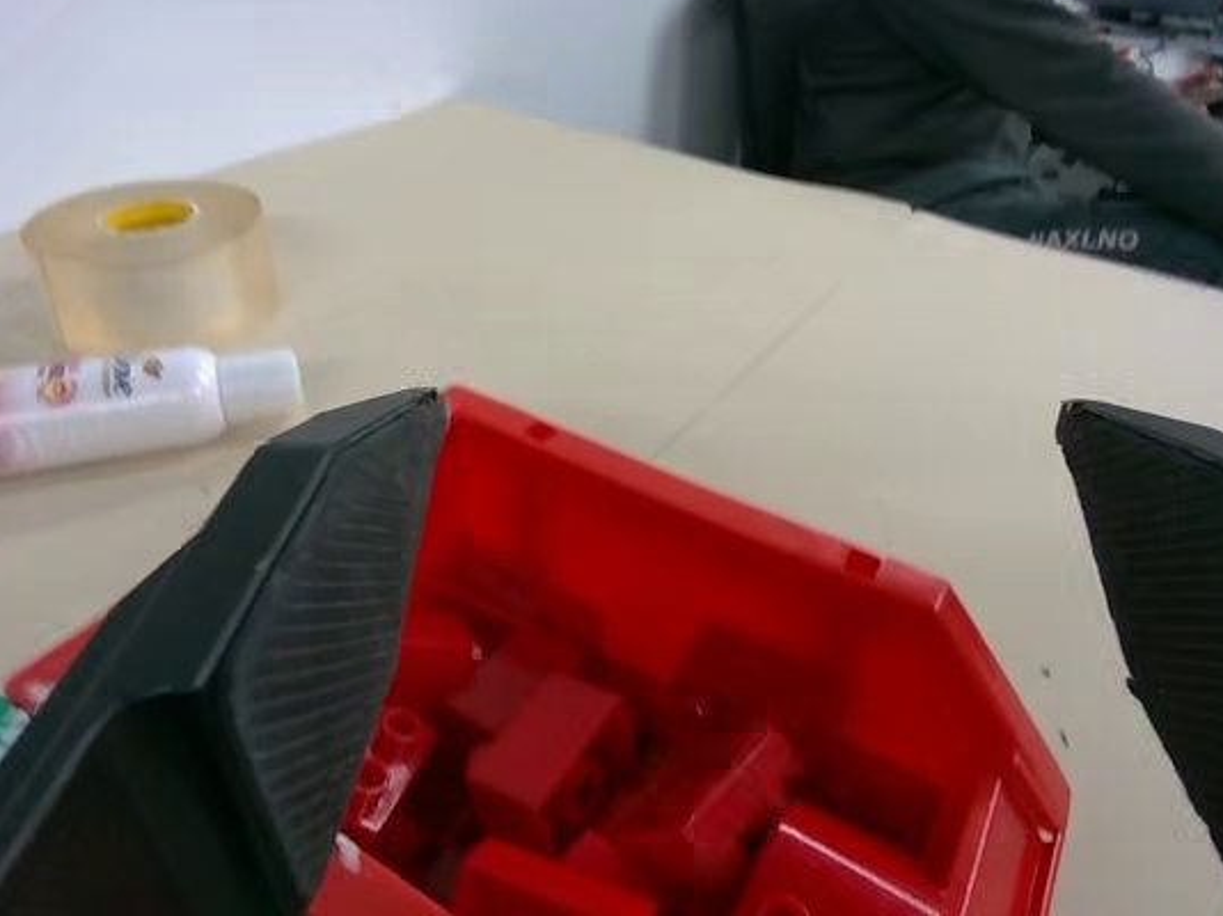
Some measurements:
object length the red block at (543, 777): 1.6 inches
gripper opening for the red block at (543, 777): 1.1 inches
